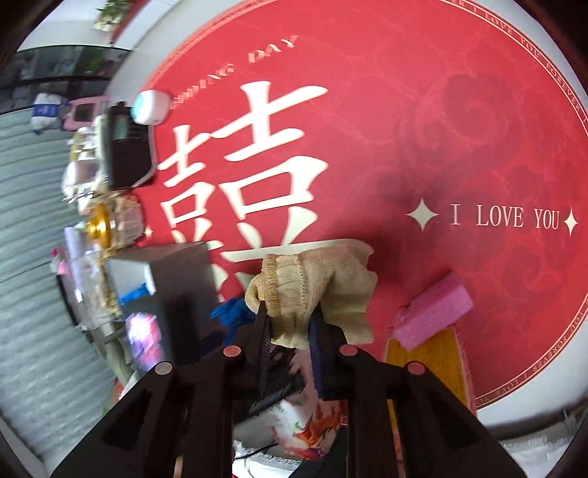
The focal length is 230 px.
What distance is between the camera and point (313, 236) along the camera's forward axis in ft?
0.772

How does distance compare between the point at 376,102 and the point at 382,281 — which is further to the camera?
the point at 382,281

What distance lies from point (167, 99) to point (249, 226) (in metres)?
0.276

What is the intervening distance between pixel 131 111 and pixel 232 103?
0.770 ft

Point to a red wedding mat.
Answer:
(423,121)

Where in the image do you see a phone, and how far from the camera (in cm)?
[126,153], 29.1 cm

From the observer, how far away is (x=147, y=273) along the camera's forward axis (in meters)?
0.238

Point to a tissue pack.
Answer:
(305, 423)

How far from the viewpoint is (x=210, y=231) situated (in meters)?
0.306

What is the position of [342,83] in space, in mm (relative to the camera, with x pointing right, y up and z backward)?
(54, 166, -176)

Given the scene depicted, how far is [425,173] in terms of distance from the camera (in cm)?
16.8

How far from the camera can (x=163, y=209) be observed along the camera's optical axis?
0.352m

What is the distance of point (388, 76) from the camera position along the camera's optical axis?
0.153 m

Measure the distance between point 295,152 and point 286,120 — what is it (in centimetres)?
3.9

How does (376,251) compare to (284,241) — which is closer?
(376,251)

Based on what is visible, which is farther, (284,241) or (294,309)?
(284,241)

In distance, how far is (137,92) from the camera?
0.334 m

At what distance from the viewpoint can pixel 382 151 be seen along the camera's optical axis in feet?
0.593

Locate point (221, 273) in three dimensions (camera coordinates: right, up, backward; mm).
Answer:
(-96, -32, -316)

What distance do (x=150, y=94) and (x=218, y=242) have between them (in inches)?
11.08

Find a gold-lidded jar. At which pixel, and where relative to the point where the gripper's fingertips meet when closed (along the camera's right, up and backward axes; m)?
(100, 226), offset (-0.358, 0.082, -0.189)
